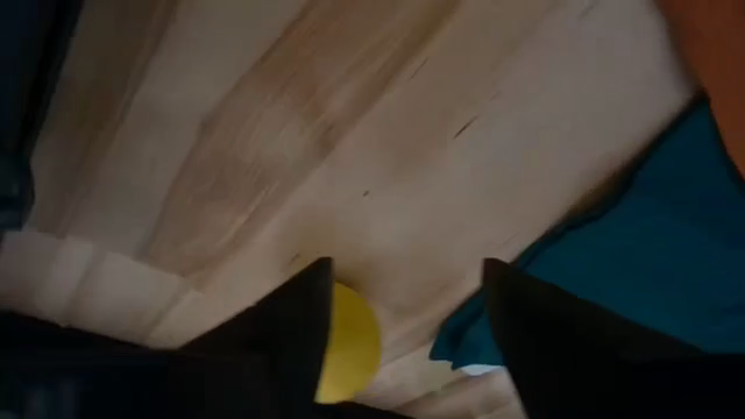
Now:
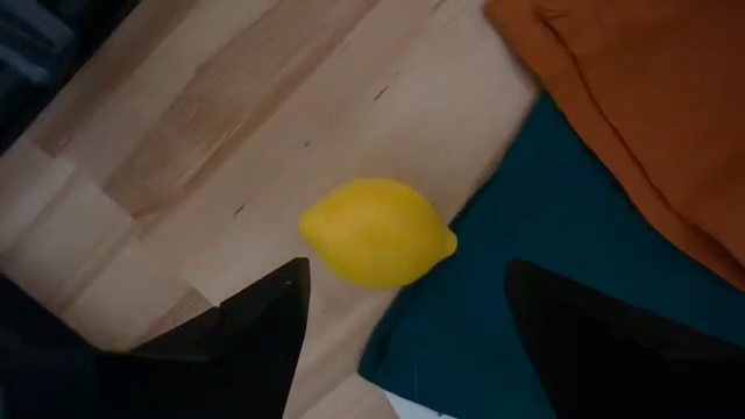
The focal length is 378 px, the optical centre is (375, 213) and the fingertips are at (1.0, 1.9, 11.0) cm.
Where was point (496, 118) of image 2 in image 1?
[623, 132]
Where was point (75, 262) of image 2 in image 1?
[134, 313]
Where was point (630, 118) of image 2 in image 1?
out of view
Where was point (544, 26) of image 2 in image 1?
out of view
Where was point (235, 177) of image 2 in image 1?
[285, 232]
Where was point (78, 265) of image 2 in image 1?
[142, 314]
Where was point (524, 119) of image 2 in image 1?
[669, 125]
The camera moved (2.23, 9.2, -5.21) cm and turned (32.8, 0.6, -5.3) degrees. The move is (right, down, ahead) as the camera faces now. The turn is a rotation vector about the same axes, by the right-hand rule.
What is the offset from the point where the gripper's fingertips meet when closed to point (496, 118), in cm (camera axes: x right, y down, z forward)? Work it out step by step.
Same point in image 1: (623, 132)
Lens distortion: small
With the camera's turn undone = (623, 132) rotated by (-32.8, -0.6, 5.3) degrees = (629, 381)
Disparity in y = 381 - 118 = 263 px
Pixels from centre = 381 - 213 = 168 px
Depth = (focal length × move down - pixels from centre × move ahead) / disparity = (378 × 9.2 - 168 × (-5.21)) / 263 = (3477.6 - (-875.28)) / 263 = 4352.88 / 263 = 16.6 cm
Right of the camera = (x - centre x) × depth / focal length = (496 - 375) × 16.6 / 378 = 5.3 cm
Down from the camera = (y - centre y) × depth / focal length = (118 - 213) × 16.6 / 378 = -4.2 cm
From the fingertips = (right, down, depth) - fingertips = (5.3, -4.2, 16.6) - (1.0, 1.9, 11.0) = (4.3, -6.1, 5.6) cm
If I closed now, would that point be between the fingertips? no
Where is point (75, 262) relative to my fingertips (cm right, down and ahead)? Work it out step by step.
Same point in image 1: (134, 313)
Lens distortion: small
With the camera's turn undone = (134, 313) rotated by (-32.8, -0.6, 5.3) degrees = (5, 589)
Disparity in y = 589 - 262 = 327 px
Pixels from centre = 589 - 213 = 376 px
Depth = (focal length × move down - pixels from centre × move ahead) / disparity = (378 × 9.2 - 376 × (-5.21)) / 327 = (3477.6 - (-1958.96)) / 327 = 5436.56 / 327 = 16.6 cm
Right of the camera ≈ -13.4 cm
Down from the camera ≈ 2.2 cm
From the fingertips = (right, down, depth) - fingertips = (-13.4, 2.2, 16.6) - (1.0, 1.9, 11.0) = (-14.4, 0.3, 5.6) cm
If I closed now, would that point be between the fingertips? no
